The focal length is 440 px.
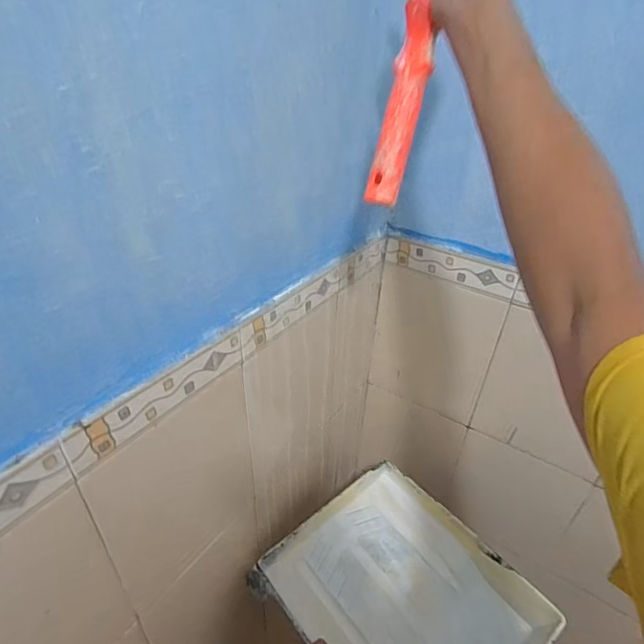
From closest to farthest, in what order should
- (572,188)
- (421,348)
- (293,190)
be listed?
(572,188) < (293,190) < (421,348)

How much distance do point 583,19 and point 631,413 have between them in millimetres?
445

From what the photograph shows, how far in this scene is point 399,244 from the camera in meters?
0.687

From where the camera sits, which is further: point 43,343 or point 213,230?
point 213,230

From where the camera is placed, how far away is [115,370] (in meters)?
0.357

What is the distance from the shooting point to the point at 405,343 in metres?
0.771

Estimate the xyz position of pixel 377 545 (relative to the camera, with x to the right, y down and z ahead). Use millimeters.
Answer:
(89, 364, 702)

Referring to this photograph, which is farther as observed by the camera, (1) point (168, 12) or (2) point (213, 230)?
(2) point (213, 230)

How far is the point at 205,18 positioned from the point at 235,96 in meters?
0.056

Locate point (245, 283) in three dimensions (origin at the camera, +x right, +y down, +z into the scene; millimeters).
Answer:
(-79, -38, 459)

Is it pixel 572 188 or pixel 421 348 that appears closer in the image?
pixel 572 188

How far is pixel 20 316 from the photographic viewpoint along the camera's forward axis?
284 mm

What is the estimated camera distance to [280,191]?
462 millimetres

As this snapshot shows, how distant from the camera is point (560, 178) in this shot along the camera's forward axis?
0.960 ft

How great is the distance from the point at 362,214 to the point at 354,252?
5.3 cm

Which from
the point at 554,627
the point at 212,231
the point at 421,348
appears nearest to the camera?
the point at 212,231

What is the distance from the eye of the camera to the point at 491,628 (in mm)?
628

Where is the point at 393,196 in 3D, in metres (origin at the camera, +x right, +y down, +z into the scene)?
(0.063, -0.111, 0.406)

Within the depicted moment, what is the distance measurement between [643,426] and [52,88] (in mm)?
369

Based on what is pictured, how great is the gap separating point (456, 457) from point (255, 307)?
53.3 centimetres

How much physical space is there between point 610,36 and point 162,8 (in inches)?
17.26

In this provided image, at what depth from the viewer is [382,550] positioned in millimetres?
698

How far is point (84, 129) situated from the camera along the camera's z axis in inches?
11.09
